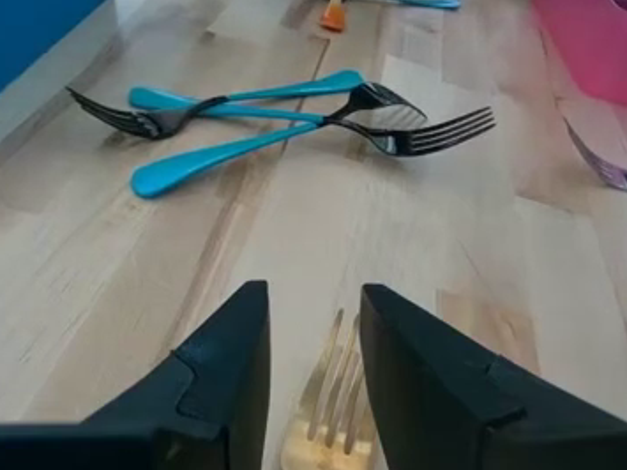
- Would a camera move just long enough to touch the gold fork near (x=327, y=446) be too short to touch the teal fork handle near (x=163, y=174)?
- yes
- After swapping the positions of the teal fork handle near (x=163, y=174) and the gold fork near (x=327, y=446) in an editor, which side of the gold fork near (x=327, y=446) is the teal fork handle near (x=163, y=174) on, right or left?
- right
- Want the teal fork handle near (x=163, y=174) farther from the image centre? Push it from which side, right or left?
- right
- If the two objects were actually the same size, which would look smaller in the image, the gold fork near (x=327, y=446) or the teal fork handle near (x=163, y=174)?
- the teal fork handle
